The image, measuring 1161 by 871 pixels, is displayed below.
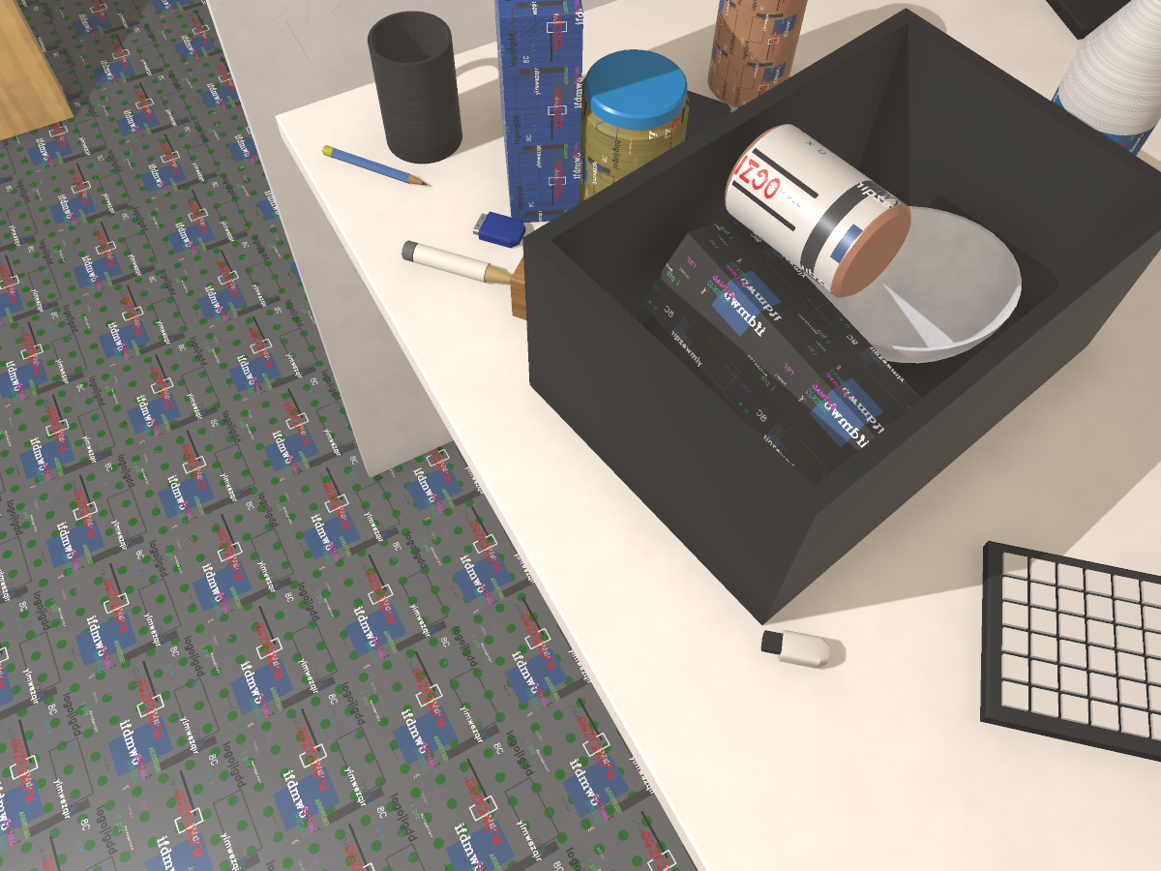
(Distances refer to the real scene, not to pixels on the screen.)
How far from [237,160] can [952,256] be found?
1767 millimetres

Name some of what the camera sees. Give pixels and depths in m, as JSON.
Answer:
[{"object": "plug", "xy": [499, 229], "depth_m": 0.863}, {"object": "mug", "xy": [416, 86], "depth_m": 0.844}]

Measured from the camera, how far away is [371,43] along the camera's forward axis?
83.8cm

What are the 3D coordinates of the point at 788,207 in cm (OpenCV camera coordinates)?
(13.8, -15.1, 66.1)

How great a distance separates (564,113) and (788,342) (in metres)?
0.269

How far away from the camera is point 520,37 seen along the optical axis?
71.8cm

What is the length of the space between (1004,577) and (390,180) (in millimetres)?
611

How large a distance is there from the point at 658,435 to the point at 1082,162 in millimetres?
373

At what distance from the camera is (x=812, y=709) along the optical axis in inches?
26.02

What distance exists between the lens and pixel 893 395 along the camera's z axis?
2.234ft

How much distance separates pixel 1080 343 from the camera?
2.557 ft

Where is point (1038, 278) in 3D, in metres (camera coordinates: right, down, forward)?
(0.370, -0.127, 0.805)

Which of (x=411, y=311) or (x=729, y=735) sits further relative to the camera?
(x=411, y=311)

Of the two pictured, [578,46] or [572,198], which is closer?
[578,46]

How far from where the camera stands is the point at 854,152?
0.867 metres

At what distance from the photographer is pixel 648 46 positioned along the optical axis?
3.310 ft

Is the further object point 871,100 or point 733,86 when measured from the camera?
point 733,86

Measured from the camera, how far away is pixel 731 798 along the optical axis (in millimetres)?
630
